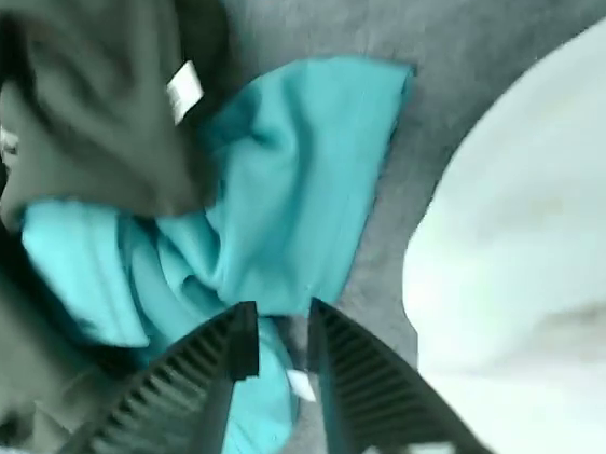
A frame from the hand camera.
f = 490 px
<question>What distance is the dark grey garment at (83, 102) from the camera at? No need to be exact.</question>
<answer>Roughly 7 inches.</answer>
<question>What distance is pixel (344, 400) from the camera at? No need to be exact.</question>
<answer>Roughly 4 inches.</answer>
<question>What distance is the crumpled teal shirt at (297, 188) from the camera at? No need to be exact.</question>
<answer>Roughly 8 inches.</answer>
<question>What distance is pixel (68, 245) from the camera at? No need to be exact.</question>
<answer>Roughly 7 inches.</answer>
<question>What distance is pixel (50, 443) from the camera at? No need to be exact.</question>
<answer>Roughly 10 inches.</answer>
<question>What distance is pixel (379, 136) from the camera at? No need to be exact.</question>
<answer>Roughly 8 inches.</answer>
